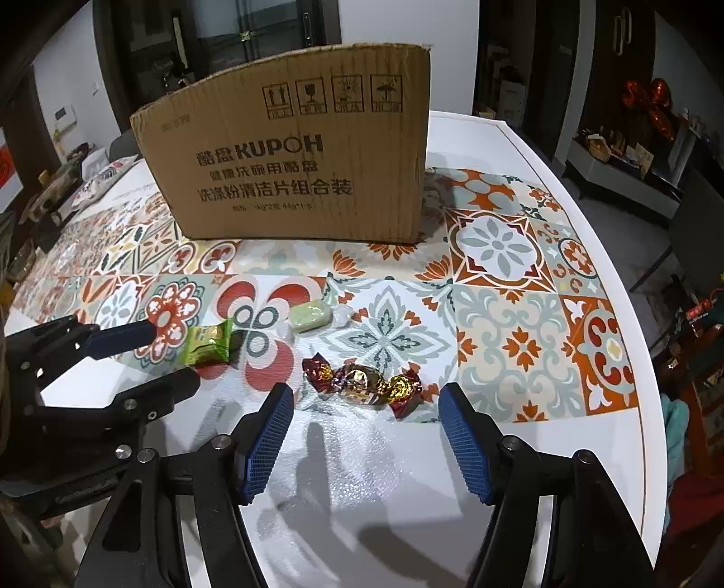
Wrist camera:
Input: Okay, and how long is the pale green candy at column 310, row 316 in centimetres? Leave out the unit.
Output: 2.8
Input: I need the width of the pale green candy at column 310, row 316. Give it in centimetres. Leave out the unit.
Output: 1.9
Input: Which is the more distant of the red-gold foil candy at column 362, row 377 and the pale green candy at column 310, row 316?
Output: pale green candy
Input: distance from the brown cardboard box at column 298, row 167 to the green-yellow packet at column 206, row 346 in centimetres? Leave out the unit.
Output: 13.4
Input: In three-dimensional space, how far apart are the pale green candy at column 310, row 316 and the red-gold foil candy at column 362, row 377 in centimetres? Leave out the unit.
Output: 5.7
